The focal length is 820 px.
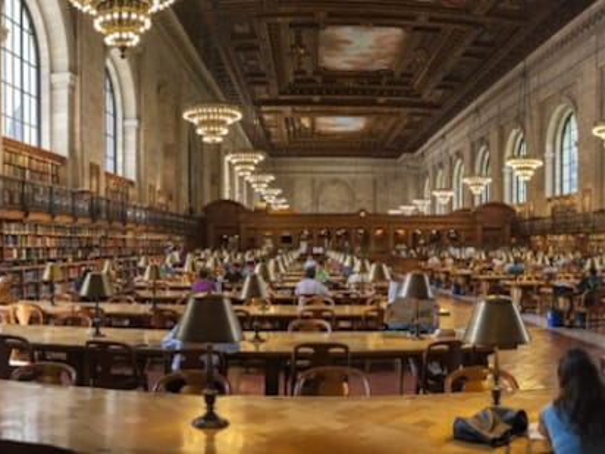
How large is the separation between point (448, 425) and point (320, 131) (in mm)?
44447

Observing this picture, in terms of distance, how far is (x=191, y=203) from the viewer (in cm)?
3639

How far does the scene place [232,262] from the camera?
21.5m

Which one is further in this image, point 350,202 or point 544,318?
point 350,202

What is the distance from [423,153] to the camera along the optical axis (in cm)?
5970

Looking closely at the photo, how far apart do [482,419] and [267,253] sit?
2626 centimetres

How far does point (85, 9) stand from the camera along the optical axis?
11104mm

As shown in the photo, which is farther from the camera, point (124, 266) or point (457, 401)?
point (124, 266)

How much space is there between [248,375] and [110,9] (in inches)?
199

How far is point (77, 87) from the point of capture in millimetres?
20715

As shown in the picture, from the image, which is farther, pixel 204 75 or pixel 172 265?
pixel 204 75

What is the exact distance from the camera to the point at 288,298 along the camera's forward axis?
11486mm

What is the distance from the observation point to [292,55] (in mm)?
27667

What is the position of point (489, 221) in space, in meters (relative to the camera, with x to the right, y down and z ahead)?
(8.38, -0.26, 35.88)

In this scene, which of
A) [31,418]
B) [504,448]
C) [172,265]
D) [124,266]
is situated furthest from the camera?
[124,266]

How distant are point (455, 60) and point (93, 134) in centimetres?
1200

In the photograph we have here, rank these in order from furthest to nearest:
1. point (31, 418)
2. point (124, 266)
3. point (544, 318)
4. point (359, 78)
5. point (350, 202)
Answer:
point (350, 202) → point (359, 78) → point (124, 266) → point (544, 318) → point (31, 418)

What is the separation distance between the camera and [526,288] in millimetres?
15655

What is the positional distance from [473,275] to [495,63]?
476 inches

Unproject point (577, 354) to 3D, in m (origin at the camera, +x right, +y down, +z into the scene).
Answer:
(0.99, 0.46, 2.84)

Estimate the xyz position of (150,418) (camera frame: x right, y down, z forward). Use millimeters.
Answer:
(-681, 879, 3930)

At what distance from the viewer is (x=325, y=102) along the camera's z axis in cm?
3525

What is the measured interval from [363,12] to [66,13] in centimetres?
703
